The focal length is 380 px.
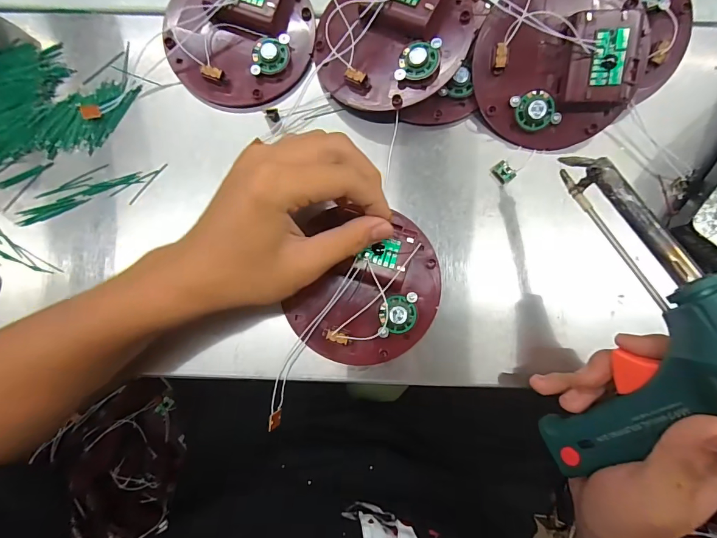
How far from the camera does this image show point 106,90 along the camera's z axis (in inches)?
12.22

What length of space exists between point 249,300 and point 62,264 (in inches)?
8.93

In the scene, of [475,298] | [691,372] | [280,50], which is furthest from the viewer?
[475,298]

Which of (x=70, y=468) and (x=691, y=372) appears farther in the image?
(x=70, y=468)

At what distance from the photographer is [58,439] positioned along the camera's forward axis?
27.45 inches

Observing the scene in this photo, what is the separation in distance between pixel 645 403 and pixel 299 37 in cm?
34.8

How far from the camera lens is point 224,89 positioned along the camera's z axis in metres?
0.306

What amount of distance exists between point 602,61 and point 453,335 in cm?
28.3

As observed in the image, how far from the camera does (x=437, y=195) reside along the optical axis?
0.418m

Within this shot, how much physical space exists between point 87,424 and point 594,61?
3.046 ft

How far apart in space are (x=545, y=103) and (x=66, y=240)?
414mm

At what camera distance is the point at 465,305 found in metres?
0.427

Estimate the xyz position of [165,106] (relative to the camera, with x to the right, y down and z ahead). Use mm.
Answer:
(-220, -185, 432)

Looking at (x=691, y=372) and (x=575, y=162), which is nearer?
(x=691, y=372)

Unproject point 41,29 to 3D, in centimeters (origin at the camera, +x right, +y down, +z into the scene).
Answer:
(-27.2, -20.6, 32.6)

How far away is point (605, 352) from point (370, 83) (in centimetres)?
24.9

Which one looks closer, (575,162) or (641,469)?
(641,469)

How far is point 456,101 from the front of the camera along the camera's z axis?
303 mm

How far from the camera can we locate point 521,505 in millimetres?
432

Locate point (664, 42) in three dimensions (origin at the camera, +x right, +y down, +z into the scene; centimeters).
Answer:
(22.4, -16.6, 27.8)

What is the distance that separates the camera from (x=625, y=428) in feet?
0.725

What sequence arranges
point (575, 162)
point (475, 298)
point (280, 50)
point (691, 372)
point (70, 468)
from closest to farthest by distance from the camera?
point (691, 372)
point (575, 162)
point (280, 50)
point (475, 298)
point (70, 468)

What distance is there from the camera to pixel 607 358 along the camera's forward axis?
0.761 ft
